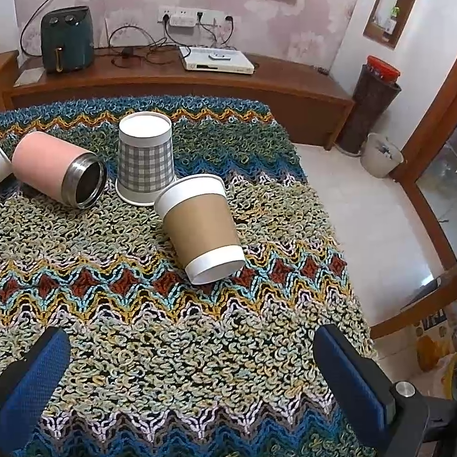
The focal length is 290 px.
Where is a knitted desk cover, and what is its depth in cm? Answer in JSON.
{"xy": [192, 406], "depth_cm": 21.8}
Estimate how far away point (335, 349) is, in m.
0.091
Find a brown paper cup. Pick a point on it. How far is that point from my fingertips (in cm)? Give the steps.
Where the fingertips would meet: at (195, 324), depth ≈ 12.9 cm
Brown paper cup: at (194, 211), depth ≈ 24.7 cm
Forward = object depth − fingertip depth = 24.7 − 12.9 = 11.8 cm
Right of the fingertips ≈ 0.0 cm
Down from the fingertips ≈ -6.4 cm
Total distance = √(forward² + right² + down²) = √(11.8² + 0.0² + (-6.4)²) = 13.4 cm
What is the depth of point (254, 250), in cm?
30.7
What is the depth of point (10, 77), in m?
0.985
